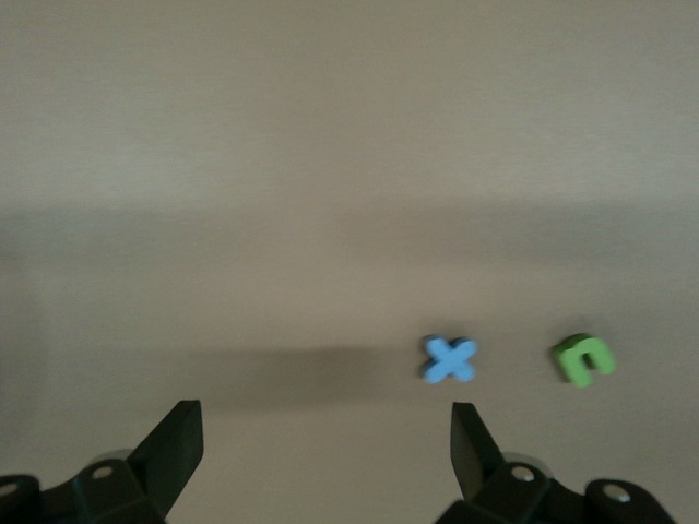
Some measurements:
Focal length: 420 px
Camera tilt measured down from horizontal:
81°
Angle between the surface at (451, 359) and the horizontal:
3°
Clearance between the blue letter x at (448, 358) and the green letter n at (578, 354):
0.041 m
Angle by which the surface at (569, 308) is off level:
0°
